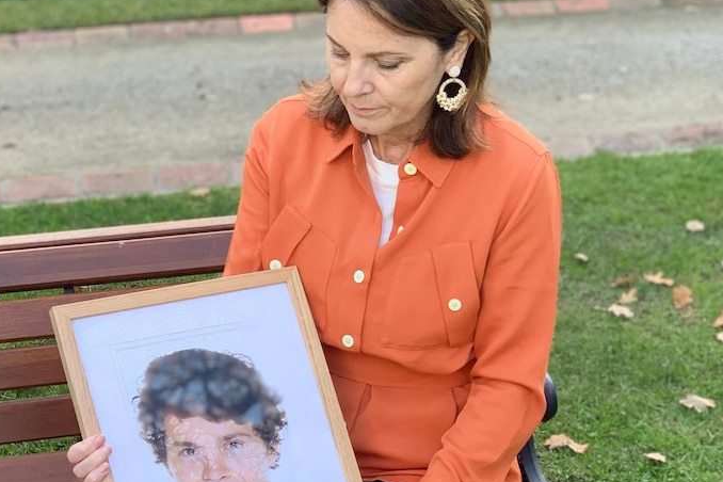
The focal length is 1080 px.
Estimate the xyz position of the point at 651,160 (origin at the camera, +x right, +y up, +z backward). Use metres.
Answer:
(1.56, 0.43, -5.88)

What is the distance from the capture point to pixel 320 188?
2447mm

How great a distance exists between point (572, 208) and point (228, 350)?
3.37 metres

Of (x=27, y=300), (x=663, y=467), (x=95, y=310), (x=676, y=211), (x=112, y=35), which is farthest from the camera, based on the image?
(x=112, y=35)

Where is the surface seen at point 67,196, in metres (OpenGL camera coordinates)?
(-1.51, 0.23, -5.55)

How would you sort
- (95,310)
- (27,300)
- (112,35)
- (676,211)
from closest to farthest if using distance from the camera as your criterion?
(95,310) → (27,300) → (676,211) → (112,35)

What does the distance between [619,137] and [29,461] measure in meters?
4.39

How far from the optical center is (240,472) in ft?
7.41

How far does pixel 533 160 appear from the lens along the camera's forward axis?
2.35 metres

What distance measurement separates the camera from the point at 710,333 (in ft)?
14.6

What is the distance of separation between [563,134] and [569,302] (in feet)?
6.25

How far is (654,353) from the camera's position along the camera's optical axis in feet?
14.2

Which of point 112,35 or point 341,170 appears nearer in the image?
point 341,170

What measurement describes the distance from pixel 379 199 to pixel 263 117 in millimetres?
350

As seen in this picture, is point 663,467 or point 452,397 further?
point 663,467

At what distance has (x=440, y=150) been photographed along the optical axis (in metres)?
2.35

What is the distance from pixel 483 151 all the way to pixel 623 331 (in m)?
2.35

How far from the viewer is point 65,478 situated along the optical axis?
109 inches

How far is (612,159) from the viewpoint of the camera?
5921 mm

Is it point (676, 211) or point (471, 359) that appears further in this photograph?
point (676, 211)

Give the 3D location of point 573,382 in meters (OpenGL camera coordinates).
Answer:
(0.82, -0.55, -4.19)

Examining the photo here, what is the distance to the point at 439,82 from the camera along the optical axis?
2335 millimetres

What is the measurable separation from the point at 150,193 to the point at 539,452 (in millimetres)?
2622
